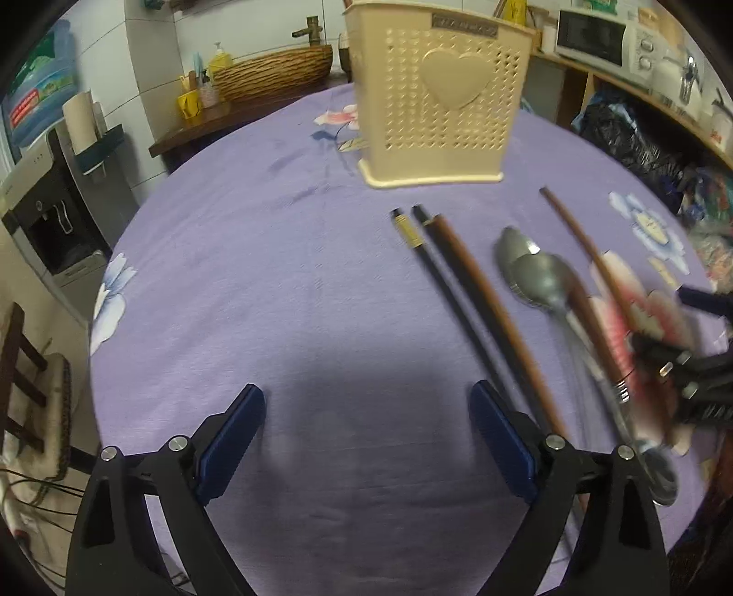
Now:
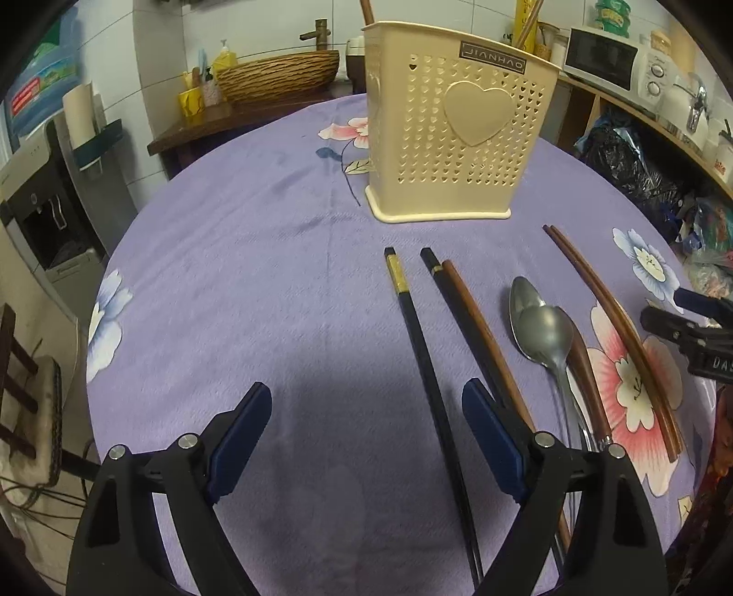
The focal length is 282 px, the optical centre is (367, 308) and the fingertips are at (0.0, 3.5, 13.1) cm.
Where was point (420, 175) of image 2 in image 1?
[407, 141]
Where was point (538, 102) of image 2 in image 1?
[516, 65]
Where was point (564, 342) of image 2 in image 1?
[562, 284]
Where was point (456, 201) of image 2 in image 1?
[446, 165]
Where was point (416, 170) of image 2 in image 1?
[402, 136]
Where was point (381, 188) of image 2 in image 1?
[371, 156]
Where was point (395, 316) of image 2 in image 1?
[389, 268]
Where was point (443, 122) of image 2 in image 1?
[423, 88]
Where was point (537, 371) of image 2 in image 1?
[536, 316]
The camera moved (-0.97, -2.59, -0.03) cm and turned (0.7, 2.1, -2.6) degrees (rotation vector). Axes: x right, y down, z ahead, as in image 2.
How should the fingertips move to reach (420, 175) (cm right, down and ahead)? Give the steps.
Match in image 1: (407, 141)
Lens distortion: too large to triangulate
Depth by eye ~ 18.8 cm
Right of the camera ~ 3.9 cm
Down from the camera ~ -9.7 cm
Offset = (right, down, depth) - fingertips = (3.9, -9.7, 18.8) - (0.0, 3.5, 13.1) = (3.9, -13.2, 5.7) cm
If I closed now, would that point be between the fingertips? no
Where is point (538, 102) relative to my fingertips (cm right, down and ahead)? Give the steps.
Match in image 1: (516, 65)
Lens distortion: too large to triangulate
Depth by eye ~ 13.7 cm
Right of the camera ~ 12.7 cm
Down from the camera ~ -15.2 cm
Offset = (right, down, depth) - fingertips = (12.7, -15.2, 13.7) - (0.0, 3.5, 13.1) = (12.7, -18.7, 0.6) cm
If I closed now, would that point be between the fingertips? no
